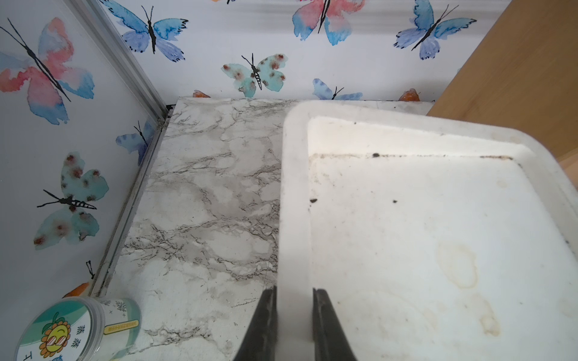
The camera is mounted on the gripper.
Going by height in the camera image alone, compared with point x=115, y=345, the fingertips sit higher.
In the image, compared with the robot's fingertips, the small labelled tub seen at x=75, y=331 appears lower.
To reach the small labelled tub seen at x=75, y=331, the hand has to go left.
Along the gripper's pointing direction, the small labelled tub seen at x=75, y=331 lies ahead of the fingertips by 7 centimeters.
